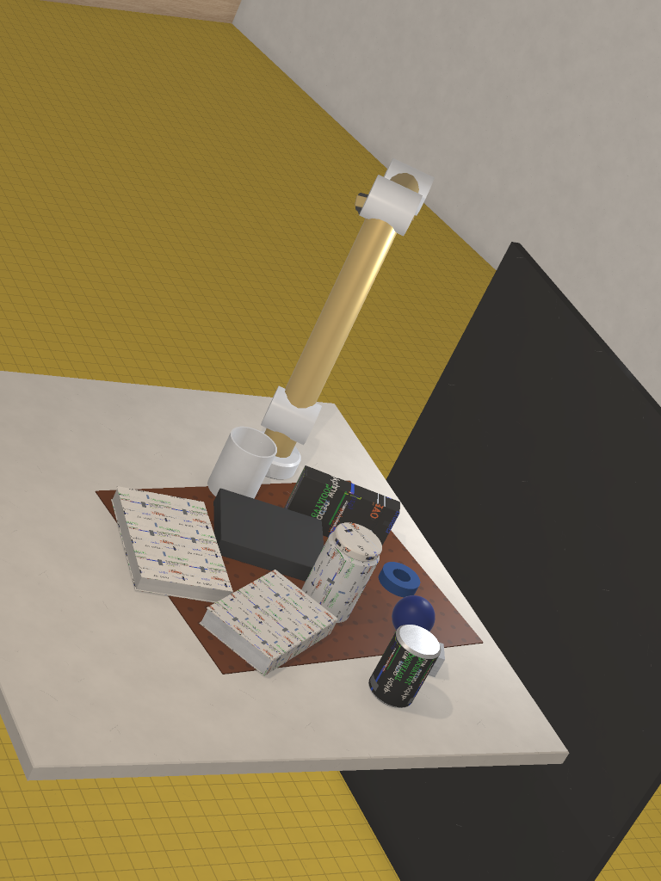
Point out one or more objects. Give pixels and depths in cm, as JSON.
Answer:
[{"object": "jar", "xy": [343, 569], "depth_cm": 294.9}, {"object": "box", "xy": [342, 503], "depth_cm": 317.4}]

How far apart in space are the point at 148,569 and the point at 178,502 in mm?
205

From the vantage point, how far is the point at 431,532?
3.680m

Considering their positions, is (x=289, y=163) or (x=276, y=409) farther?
(x=289, y=163)

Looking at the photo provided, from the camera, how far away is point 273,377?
5097mm

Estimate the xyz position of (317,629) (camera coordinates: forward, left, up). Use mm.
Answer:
(2927, 20, -288)

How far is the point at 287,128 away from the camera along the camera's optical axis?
6.562 metres

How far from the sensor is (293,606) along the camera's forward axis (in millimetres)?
2949

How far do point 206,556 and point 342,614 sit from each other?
23.2 cm

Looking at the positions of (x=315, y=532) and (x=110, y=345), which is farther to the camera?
(x=110, y=345)

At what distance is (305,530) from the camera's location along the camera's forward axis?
10.307ft

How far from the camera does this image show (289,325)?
211.71 inches

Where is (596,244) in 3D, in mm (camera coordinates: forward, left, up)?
(5991, -830, 610)

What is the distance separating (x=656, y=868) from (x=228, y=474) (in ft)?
4.913

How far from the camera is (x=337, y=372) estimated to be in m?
5.266

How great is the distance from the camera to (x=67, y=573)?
9.330 ft

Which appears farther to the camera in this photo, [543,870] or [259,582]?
[543,870]

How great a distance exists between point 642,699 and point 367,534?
1.870ft
